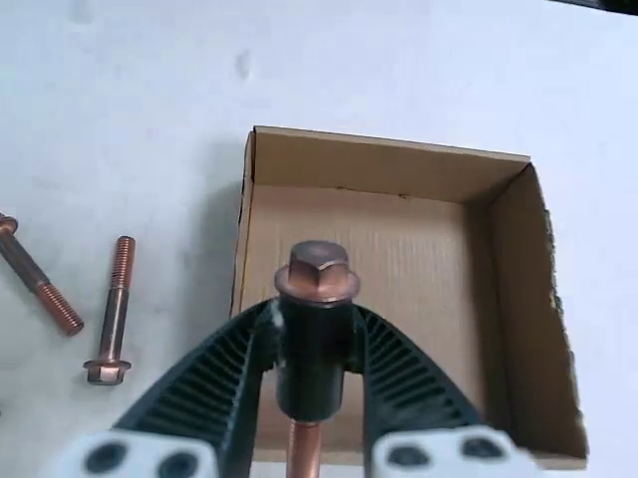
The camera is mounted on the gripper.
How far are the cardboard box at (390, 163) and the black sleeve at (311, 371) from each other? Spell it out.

Sixteen centimetres

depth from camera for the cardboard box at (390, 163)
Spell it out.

Twenty-five centimetres

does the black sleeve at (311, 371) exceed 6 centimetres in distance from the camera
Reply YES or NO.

YES

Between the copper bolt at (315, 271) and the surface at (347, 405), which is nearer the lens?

The copper bolt at (315, 271)

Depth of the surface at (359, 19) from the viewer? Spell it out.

Thirty-three centimetres

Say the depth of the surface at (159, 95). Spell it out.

Twenty-eight centimetres

